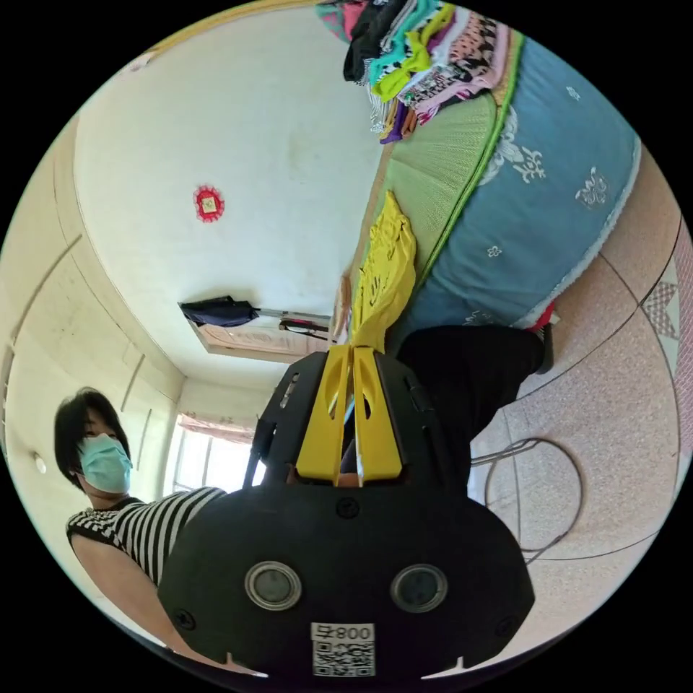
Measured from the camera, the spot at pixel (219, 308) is 2.06 meters away.
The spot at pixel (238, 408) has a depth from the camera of 3.80 meters.
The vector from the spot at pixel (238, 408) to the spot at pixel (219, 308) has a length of 2.56 meters.
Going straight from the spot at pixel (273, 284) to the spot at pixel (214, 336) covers 1.67 meters.
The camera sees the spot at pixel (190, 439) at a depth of 3.42 meters.
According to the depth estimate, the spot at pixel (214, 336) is 2.82 meters from the camera.
